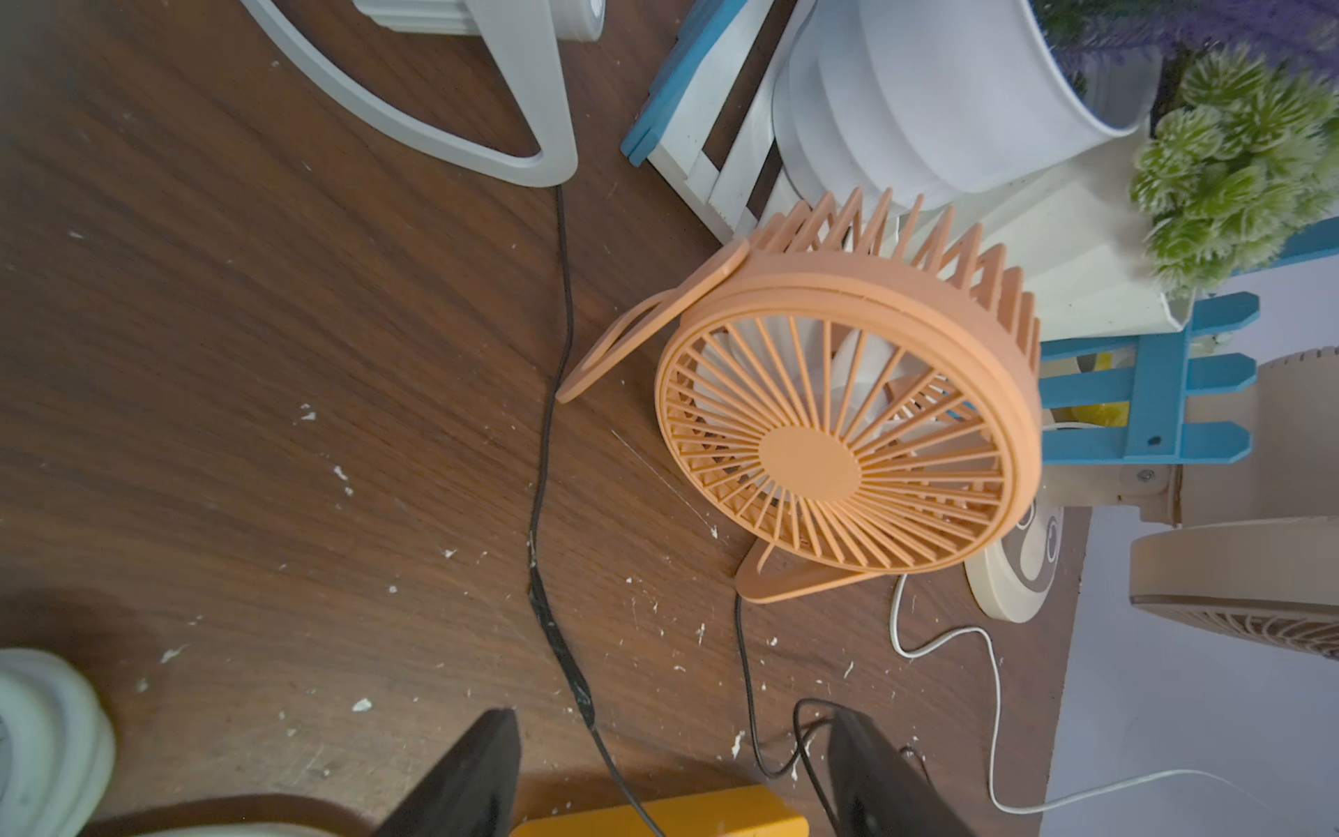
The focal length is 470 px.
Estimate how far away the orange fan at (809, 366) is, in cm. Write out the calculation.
Actual size ≈ 13.6 cm
Edge pixels: (729, 245), (942, 568)
Apparent size = √((942 - 729)² + (568 - 245)²) = 387 px
Distance from the camera = focal length × actual size / apparent size = 470 × 13.6 / 387 = 16.5 cm
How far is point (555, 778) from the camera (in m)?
0.206
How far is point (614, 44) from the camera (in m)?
0.229
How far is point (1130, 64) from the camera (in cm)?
18.2
